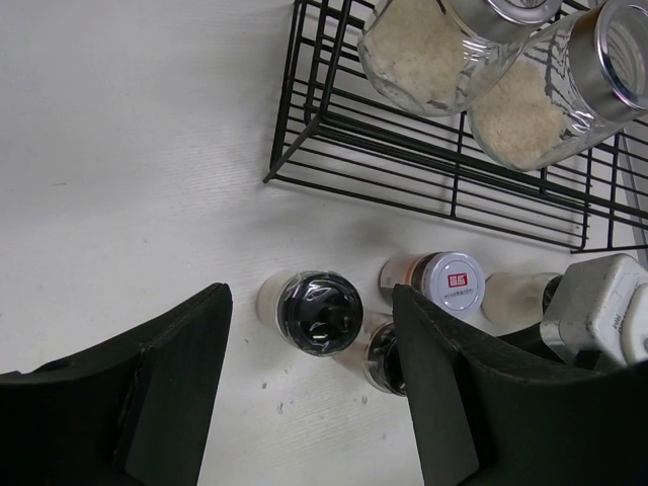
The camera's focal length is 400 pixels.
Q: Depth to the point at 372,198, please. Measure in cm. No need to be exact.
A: 43
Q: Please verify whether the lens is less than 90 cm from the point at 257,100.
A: yep
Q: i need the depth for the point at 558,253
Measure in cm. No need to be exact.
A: 52
